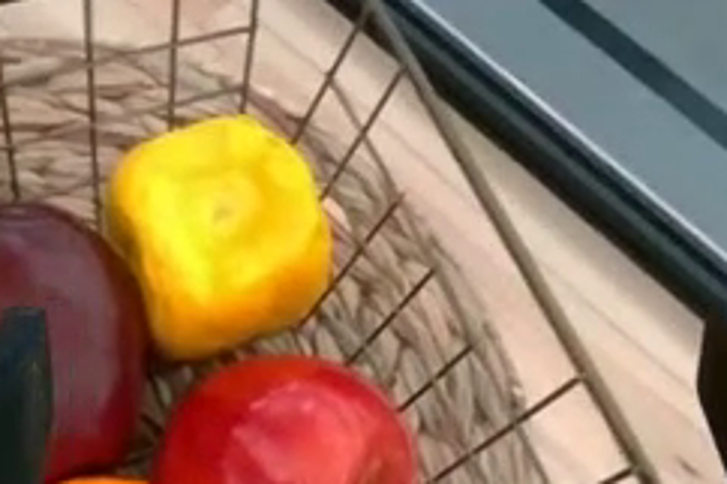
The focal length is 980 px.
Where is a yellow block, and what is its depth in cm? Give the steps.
Pixel: (214, 229)
Edge pixels: (180, 129), (263, 335)
Apparent span = √((263 − 180)² + (335 − 129)²) = 222 px
Physical span ≈ 7.3 cm
Depth = focal length × physical span / apparent span = 980 × 7.3 / 222 = 32.2 cm
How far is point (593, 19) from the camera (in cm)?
166.2
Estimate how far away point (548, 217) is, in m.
0.446
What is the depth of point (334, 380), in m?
0.297
